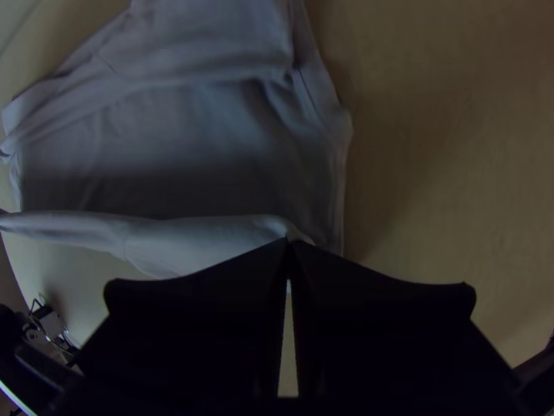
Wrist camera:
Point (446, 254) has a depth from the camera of 19.7 cm.
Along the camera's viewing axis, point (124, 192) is 25.1 cm out.
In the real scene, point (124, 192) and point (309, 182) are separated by 19.6 cm, point to point.
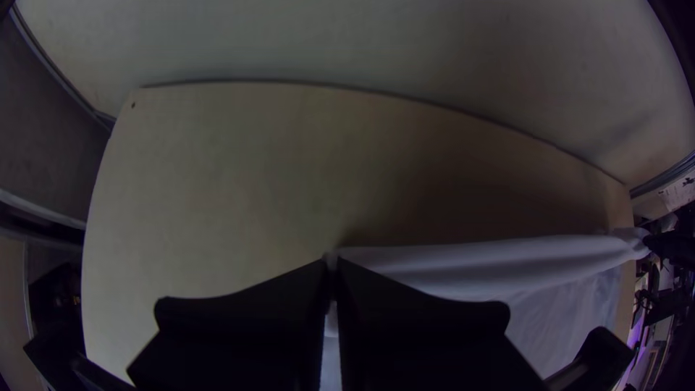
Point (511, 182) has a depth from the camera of 26.7 cm.
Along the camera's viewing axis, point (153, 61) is 23.1 cm out.
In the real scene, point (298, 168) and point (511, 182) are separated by 26.9 cm, point to point.
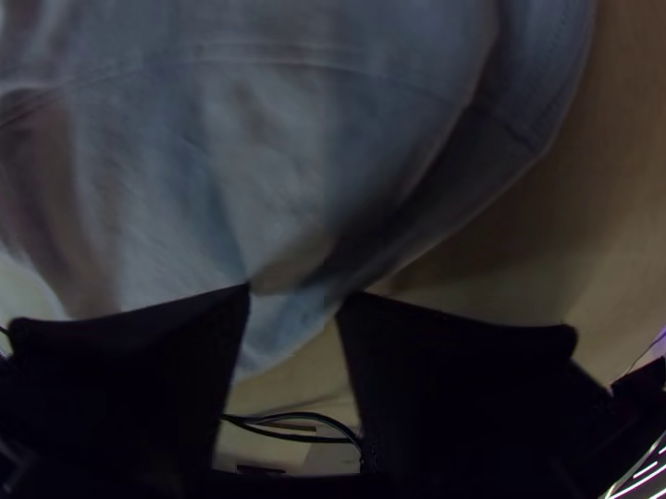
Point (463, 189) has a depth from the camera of 8.2 cm.
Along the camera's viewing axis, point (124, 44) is 5.5 cm out.
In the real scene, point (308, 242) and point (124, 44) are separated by 7.7 cm, point to point.
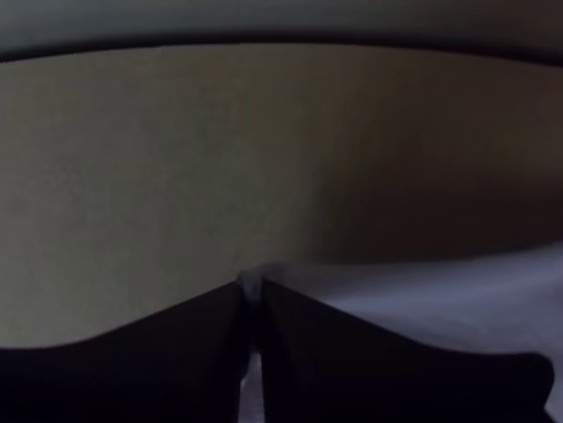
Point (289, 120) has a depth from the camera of 17.8 cm.
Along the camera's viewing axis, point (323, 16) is 19.2 cm out.
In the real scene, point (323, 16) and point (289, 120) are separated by 6.1 cm, point to point.
